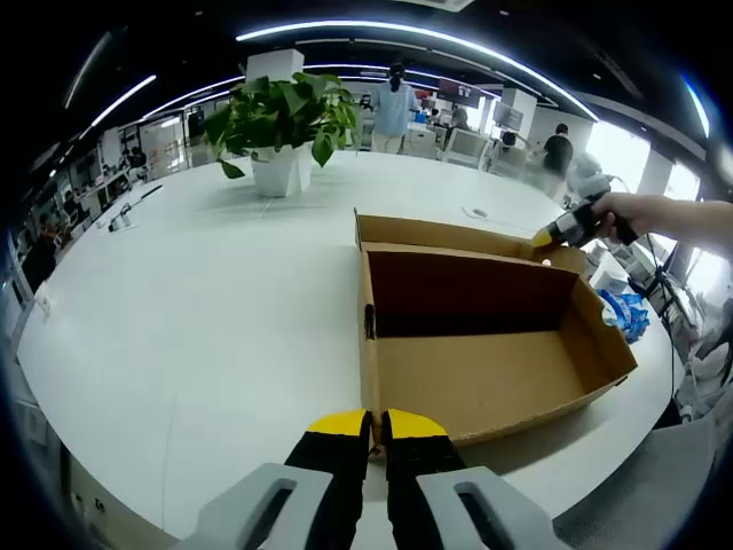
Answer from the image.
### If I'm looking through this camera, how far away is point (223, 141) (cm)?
32.7 cm

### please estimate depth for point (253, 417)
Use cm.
17.4 cm

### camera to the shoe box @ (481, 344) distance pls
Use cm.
24.6 cm

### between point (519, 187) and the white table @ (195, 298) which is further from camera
point (519, 187)

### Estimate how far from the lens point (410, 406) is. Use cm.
19.0 cm

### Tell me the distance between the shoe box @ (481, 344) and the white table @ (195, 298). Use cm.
36.3 cm

